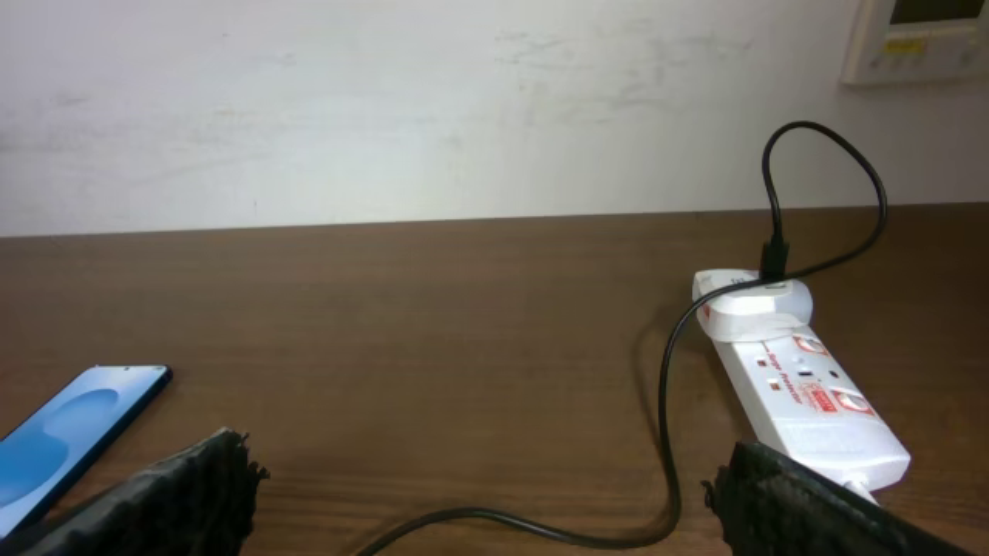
In which lateral direction, left or right, does the phone seen at (x=53, y=447) sit relative to the gripper?
Answer:
left
Along the approach direction, how far is the phone seen at (x=53, y=447) past the fingertips?
Answer:
roughly 0.175 meters
